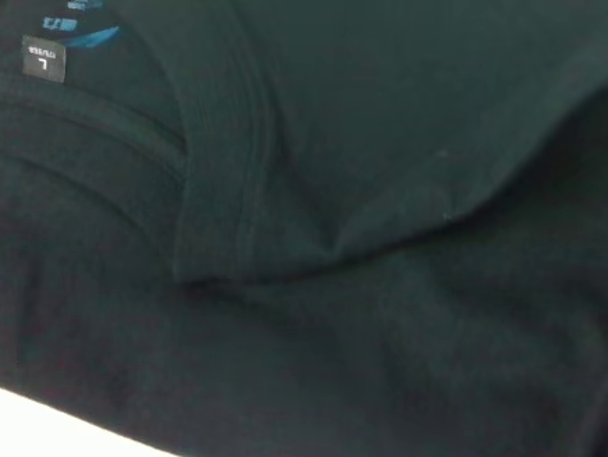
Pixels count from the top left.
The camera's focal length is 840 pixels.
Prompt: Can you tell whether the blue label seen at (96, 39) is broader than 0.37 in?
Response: yes

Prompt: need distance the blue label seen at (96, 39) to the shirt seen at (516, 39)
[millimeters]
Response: 151 mm

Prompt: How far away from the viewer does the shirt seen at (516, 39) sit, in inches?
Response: 9.9 in

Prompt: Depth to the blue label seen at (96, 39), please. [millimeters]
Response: 303 mm

